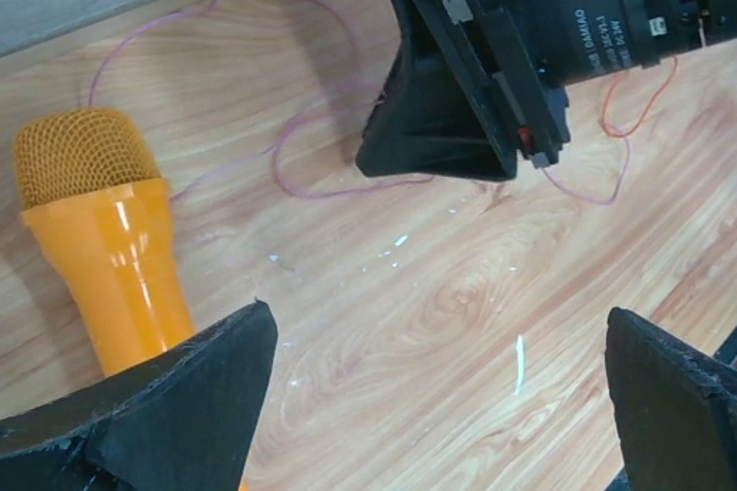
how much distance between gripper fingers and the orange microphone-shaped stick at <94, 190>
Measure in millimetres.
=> 130 millimetres.
